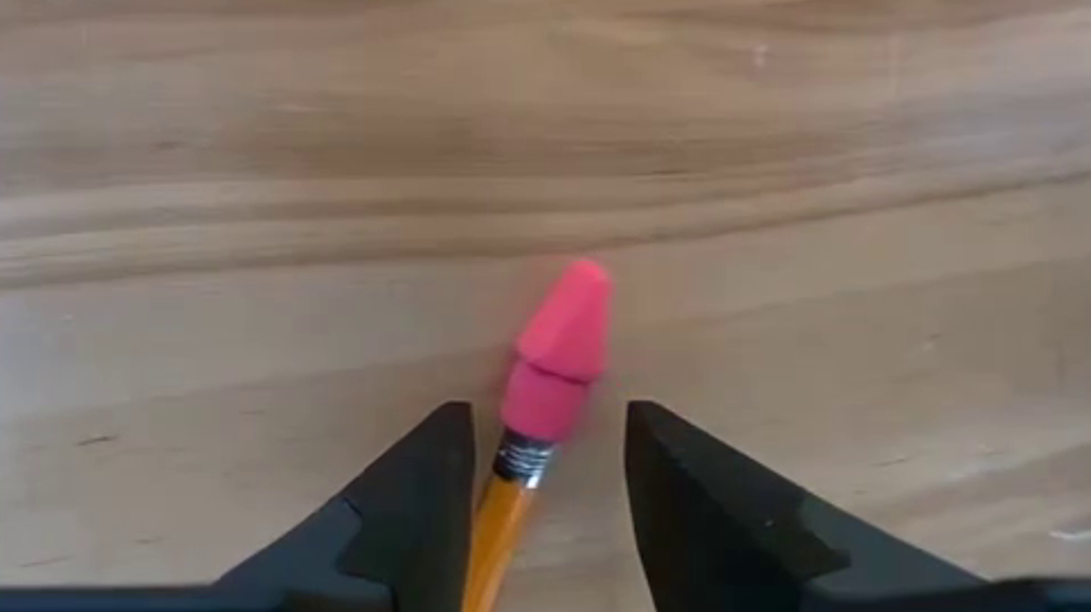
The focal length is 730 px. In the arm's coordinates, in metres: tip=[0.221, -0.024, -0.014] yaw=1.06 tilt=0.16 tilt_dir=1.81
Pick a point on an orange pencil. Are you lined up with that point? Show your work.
Orange pencil: at (565, 336)
Going straight down, the gripper lands at: (558, 431)
Gap right in the image ≈ 0.001 m
Gap up in the image ≈ 0.014 m
Image right, in the arm's axes = (cos(yaw), sin(yaw)) = (cos(1.06), sin(1.06)) = (0.489, 0.872)
Image up, in the arm's axes = (-sin(yaw), cos(yaw)) = (-0.872, 0.489)
Move = gap right × image right + gap up × image up = 0.001 × (0.489, 0.872) + 0.014 × (-0.872, 0.489) = (-0.012, 0.008) m
Target = tip + move = (0.221, -0.024) + (-0.012, 0.008) = (0.209, -0.016) m
Length of the move = √((-0.012)² + 0.008²) = 0.014 m
Lined up (within 0.02 m)? 0.014 < 0.02, so yes
